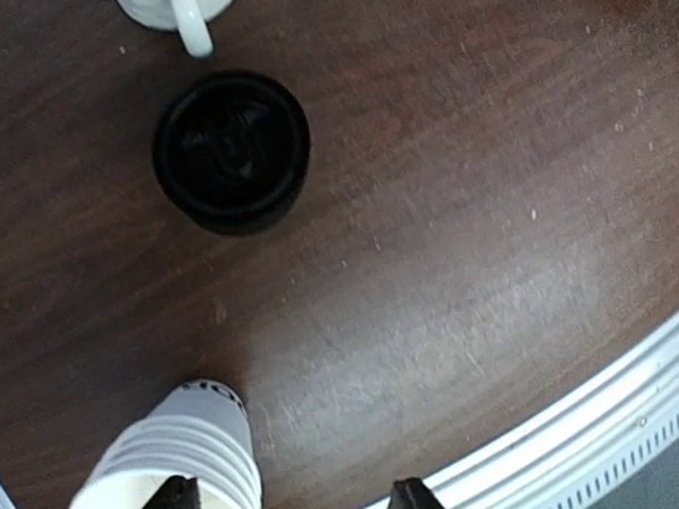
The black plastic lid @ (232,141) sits 283 millimeters from the camera.
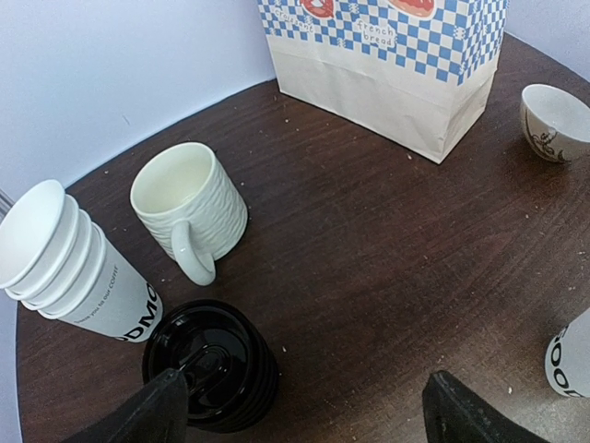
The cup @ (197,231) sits 264 millimeters from the camera.
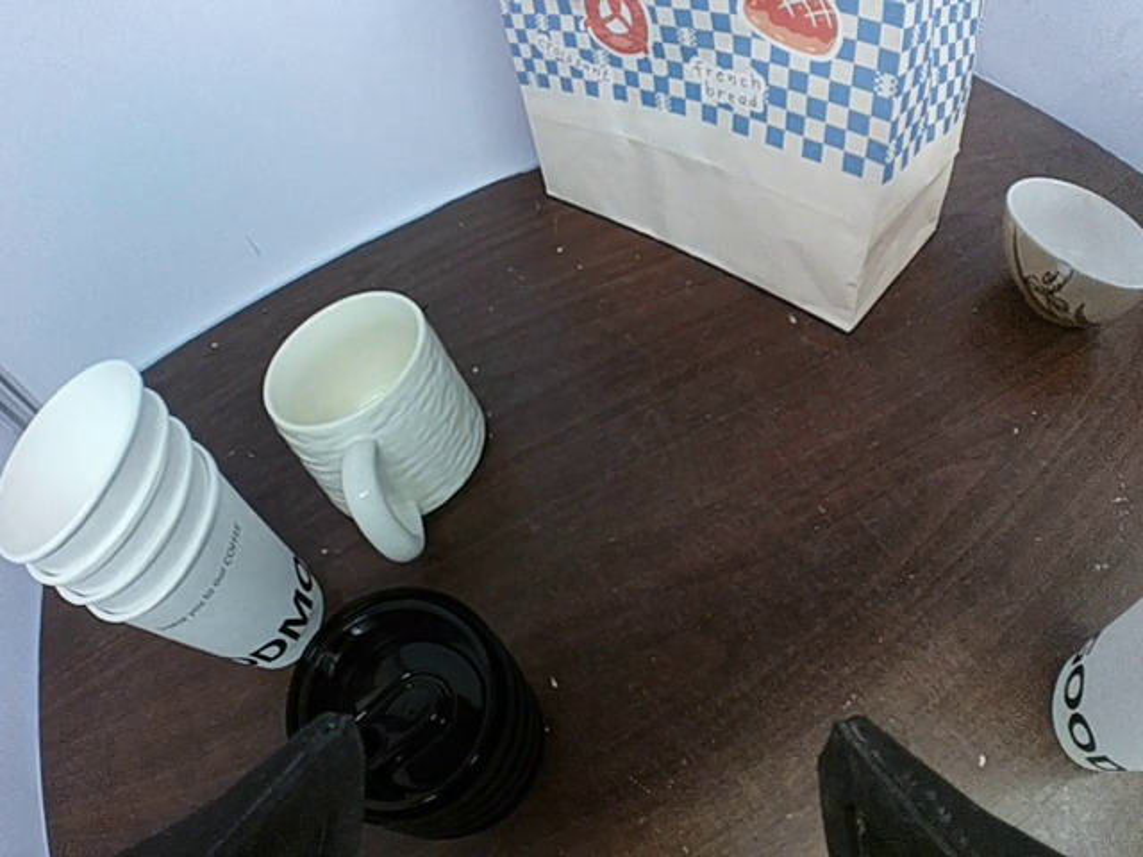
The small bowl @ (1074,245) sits 316 millimeters from the camera.
